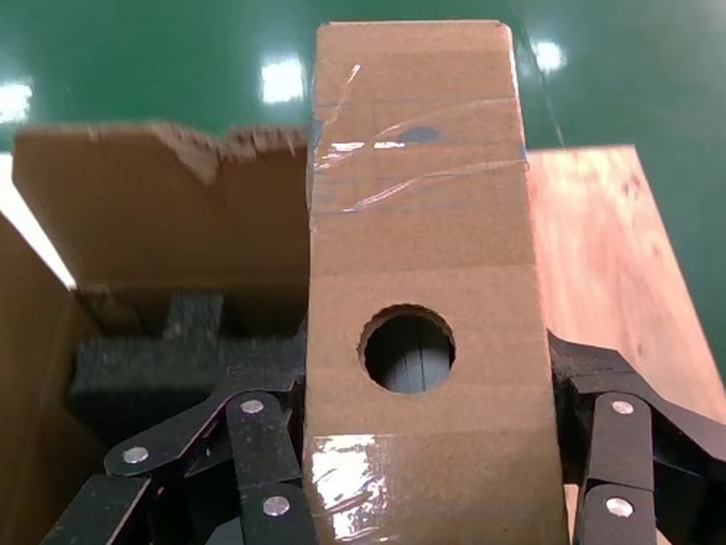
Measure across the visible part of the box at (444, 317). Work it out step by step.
True size ≈ 4.8 cm
Endpoints: (310, 319), (542, 316)
Size in pixels = √((542 - 310)² + (319 - 316)²) = 232 px
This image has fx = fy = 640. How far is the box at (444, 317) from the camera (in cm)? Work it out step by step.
Depth = focal length × true size / size in pixels = 640 × 4.8 / 232 = 13.2 cm
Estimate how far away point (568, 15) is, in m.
1.742
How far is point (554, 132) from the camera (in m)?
1.569
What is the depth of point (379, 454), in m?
0.125
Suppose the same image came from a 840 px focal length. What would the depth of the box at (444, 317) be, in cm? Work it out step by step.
Depth = focal length × true size / size in pixels = 840 × 4.8 / 232 = 17.4 cm
